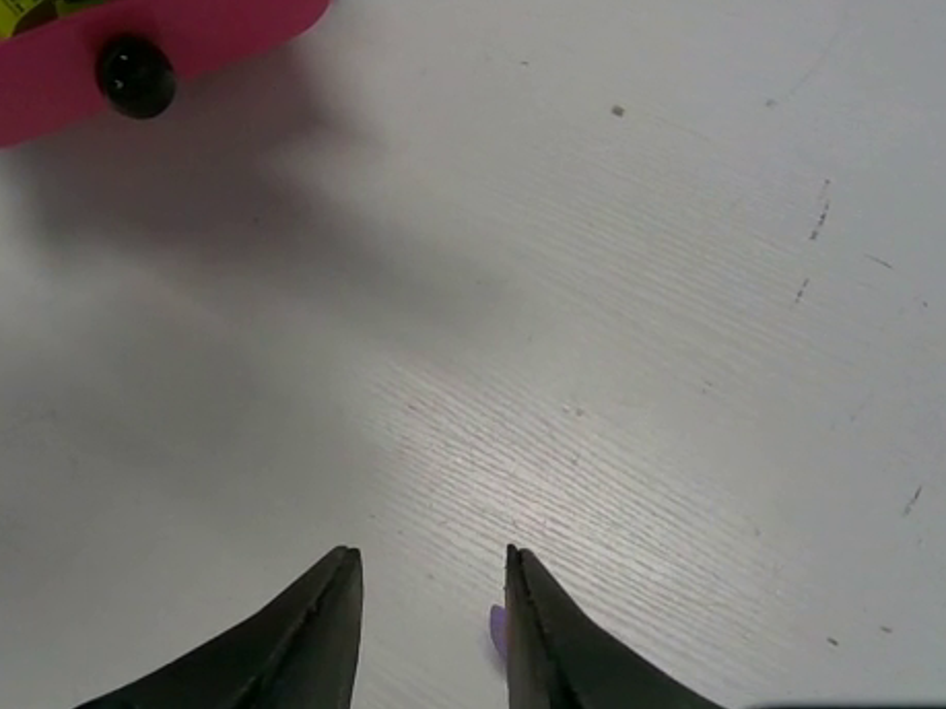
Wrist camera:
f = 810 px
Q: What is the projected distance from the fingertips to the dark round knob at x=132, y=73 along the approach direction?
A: About 24.2 cm
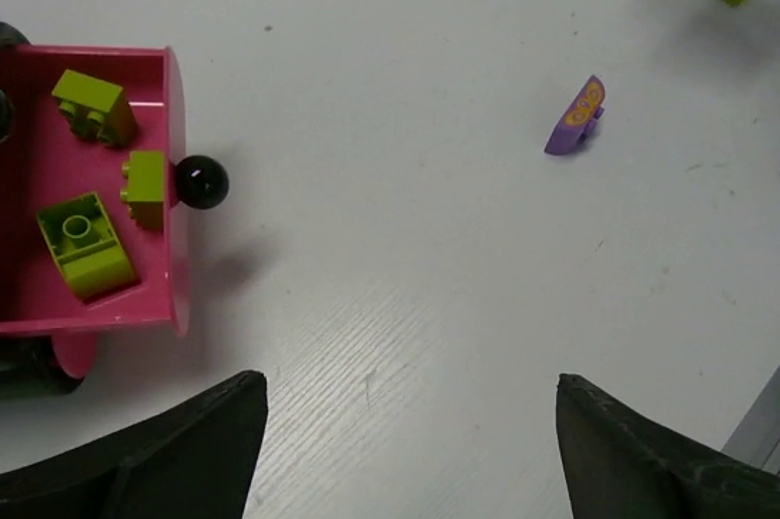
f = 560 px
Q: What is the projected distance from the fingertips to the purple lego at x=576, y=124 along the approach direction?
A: About 30.1 cm
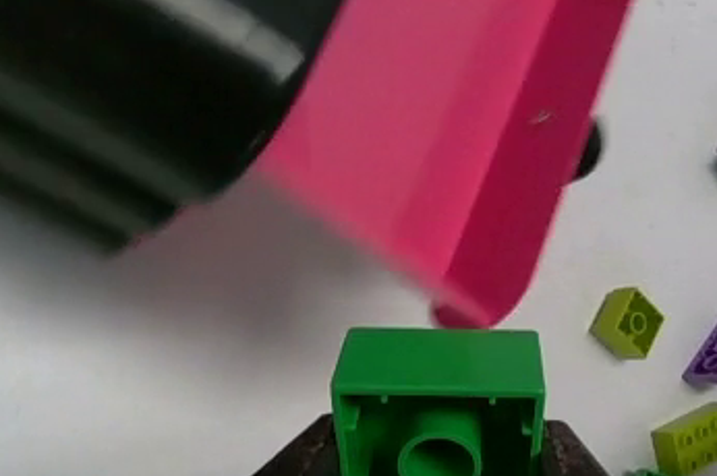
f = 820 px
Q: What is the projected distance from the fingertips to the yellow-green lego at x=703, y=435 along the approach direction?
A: About 20.6 cm
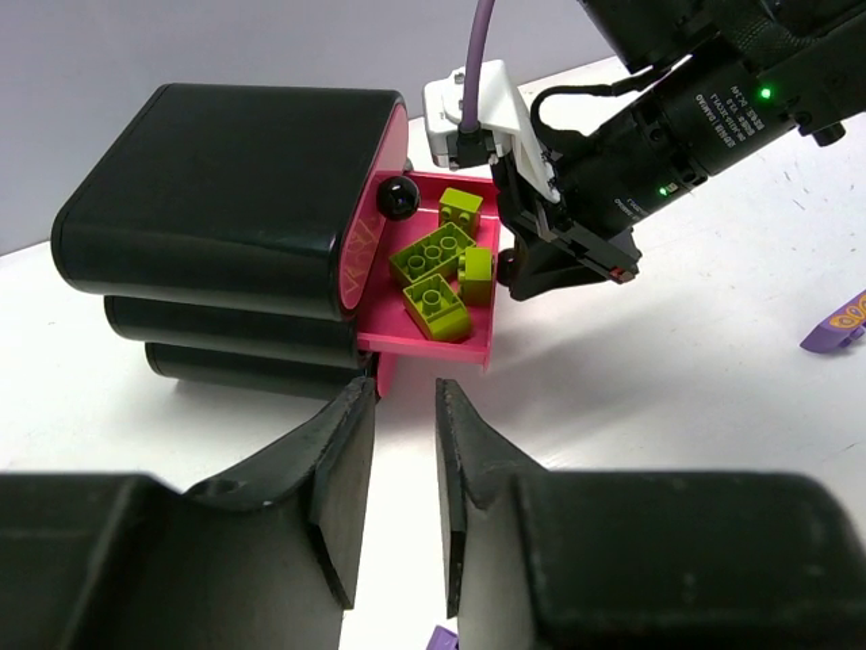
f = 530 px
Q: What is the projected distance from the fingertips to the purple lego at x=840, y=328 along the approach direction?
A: About 18.5 cm
